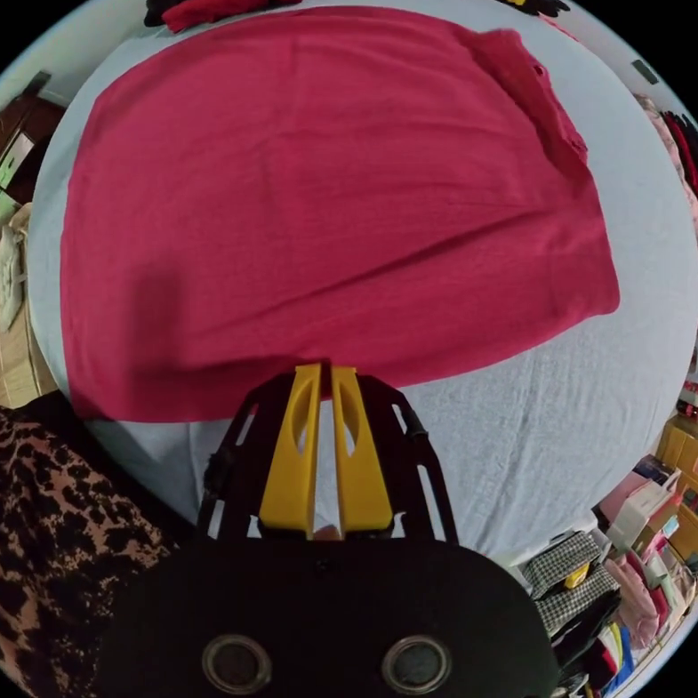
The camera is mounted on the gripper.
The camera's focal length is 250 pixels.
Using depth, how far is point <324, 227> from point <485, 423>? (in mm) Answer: 287 millimetres
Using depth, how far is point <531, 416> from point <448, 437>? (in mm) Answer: 125 millimetres
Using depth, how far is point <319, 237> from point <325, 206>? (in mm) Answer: 34 millimetres
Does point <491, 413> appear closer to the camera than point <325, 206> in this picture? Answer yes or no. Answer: No
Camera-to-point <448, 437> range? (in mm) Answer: 271 millimetres
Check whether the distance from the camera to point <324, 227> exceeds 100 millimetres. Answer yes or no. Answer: Yes
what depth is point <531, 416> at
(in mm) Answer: 270 millimetres
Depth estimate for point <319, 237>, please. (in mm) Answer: 235 millimetres
